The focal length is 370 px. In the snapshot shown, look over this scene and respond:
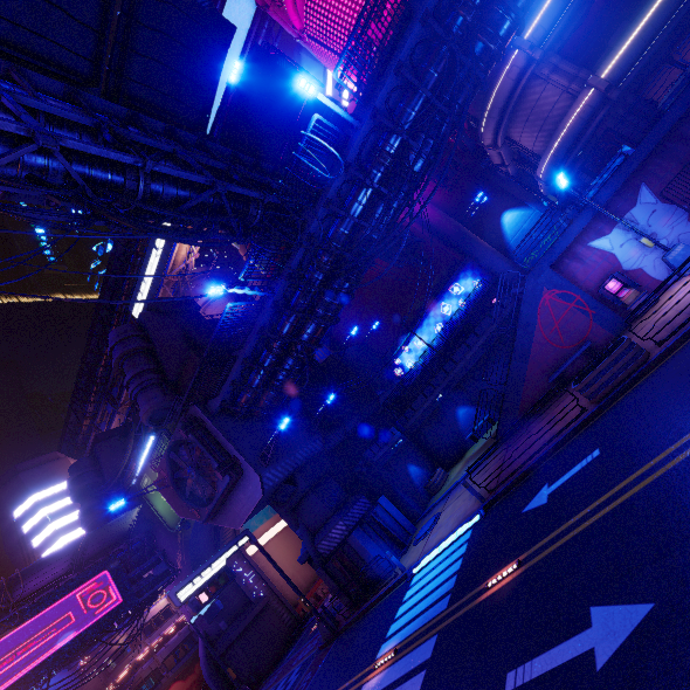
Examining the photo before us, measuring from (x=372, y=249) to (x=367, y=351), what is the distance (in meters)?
21.3

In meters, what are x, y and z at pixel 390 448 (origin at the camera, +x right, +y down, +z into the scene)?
(3.23, 7.41, 26.40)

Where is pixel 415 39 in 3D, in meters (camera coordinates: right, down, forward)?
(2.39, -10.24, 12.81)

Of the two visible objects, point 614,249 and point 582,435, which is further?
point 614,249

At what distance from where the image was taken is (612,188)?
1567cm

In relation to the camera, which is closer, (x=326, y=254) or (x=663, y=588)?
(x=663, y=588)

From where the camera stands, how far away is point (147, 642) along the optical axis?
44.9 meters

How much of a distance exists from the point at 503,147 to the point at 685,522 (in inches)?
1060

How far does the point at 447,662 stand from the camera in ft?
26.9

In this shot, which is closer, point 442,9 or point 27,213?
point 27,213

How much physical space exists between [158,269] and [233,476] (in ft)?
127

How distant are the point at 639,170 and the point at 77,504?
6996 cm

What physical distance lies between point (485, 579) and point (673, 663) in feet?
20.1

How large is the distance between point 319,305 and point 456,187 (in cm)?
2602

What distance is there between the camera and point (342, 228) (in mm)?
15900

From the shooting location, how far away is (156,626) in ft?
153

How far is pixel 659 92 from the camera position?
19.3m

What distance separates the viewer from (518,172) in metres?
33.2

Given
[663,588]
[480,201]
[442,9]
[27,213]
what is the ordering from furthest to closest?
[480,201]
[442,9]
[27,213]
[663,588]

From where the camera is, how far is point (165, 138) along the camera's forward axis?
14560 millimetres

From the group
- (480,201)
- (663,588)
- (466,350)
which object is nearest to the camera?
(663,588)

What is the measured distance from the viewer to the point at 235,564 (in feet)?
113

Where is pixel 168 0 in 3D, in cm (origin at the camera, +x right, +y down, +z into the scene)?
(-591, -1157, 1309)
